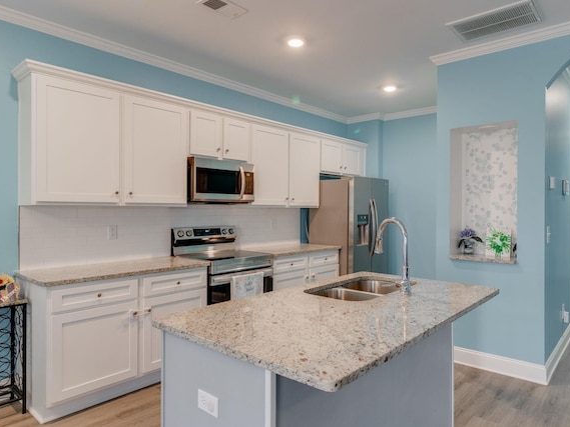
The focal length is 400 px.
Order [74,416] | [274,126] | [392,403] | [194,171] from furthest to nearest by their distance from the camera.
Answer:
[274,126]
[194,171]
[74,416]
[392,403]

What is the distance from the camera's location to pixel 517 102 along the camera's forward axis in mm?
3164

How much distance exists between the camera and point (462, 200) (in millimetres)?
3758

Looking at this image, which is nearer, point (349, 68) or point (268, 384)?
point (268, 384)

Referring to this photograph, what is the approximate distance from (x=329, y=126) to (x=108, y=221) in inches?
132

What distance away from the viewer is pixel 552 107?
10.7 feet

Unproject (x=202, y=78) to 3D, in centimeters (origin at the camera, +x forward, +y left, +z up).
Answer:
(402, 83, 136)

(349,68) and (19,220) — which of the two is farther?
(349,68)

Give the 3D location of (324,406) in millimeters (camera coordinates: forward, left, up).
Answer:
(1440, -143, -704)

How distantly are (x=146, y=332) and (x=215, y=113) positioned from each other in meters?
1.99

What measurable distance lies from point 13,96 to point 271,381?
9.43 ft

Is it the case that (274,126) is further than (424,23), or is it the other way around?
(274,126)

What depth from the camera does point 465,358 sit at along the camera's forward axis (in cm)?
344

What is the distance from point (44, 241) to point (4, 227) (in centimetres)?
26

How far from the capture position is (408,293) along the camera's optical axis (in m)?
2.07

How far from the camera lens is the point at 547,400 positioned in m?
2.79

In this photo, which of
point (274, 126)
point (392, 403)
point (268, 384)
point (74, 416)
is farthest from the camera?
point (274, 126)

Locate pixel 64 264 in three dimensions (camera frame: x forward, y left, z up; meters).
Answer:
(3.06, 1.68, -0.39)

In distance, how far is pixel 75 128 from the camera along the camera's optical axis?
9.28 ft

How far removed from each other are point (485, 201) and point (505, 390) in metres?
1.63

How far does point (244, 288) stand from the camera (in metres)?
3.52

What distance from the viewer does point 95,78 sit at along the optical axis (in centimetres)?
289

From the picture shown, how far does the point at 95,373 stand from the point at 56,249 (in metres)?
0.98
